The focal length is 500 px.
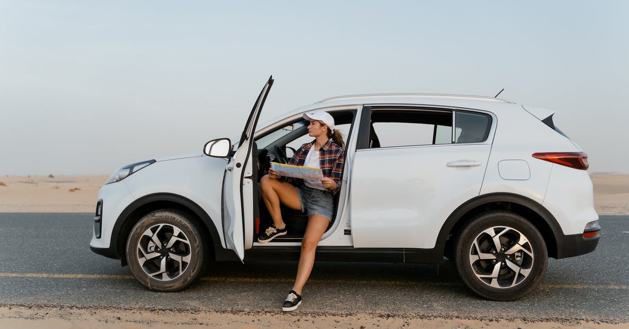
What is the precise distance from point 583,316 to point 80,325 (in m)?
3.92

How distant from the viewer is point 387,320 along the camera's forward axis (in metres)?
3.85

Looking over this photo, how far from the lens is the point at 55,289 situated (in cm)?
482

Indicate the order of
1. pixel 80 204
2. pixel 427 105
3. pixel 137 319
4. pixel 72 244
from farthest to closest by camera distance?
pixel 80 204 > pixel 72 244 > pixel 427 105 > pixel 137 319

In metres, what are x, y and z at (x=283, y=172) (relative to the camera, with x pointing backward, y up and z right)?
(-4.30, -0.07, -0.27)

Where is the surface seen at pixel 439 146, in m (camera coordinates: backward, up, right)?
(-4.41, 0.16, 1.11)

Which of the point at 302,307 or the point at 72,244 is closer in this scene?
the point at 302,307

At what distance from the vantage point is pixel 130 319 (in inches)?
153

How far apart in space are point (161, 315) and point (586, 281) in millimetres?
4229

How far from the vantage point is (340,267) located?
5811 mm

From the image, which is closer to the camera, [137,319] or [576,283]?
[137,319]

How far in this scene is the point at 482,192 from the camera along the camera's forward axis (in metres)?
4.28

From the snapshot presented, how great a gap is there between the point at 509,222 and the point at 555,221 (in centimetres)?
39

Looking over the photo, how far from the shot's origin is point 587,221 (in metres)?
4.32

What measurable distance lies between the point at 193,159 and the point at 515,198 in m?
2.90

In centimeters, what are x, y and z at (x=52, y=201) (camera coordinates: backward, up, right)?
(-1822, -135, -963)

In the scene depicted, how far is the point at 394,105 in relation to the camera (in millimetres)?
4622

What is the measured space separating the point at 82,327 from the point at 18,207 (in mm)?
13985

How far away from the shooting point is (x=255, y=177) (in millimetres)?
4286

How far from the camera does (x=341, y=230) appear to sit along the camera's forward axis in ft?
14.4

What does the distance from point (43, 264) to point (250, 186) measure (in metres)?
3.46

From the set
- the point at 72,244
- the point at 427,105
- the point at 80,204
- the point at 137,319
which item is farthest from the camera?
the point at 80,204

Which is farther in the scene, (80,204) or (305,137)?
(80,204)
